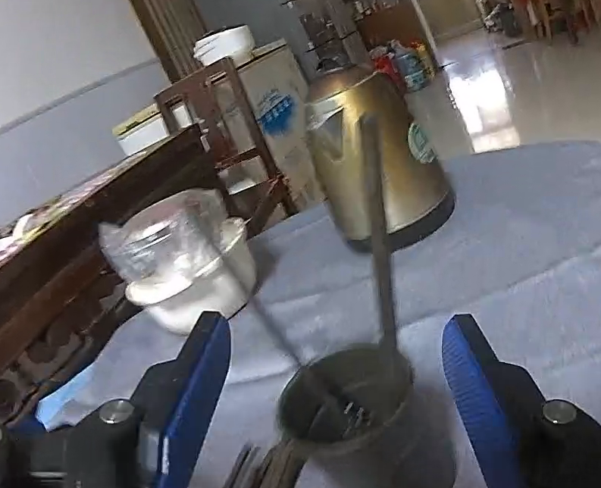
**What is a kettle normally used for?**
Boiling water.

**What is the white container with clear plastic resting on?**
It is resting on the table covered with a grey-blue cloth.

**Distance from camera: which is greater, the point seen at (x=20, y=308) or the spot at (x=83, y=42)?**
spot at (x=83, y=42)

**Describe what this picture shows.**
A gripper with blue-lined fingers is over a cloth-covered table holding a dark cup with sticks in it, a gold-coloured kettle and a white container with clear plastic, with wooden furniture and a shiny floor behind.

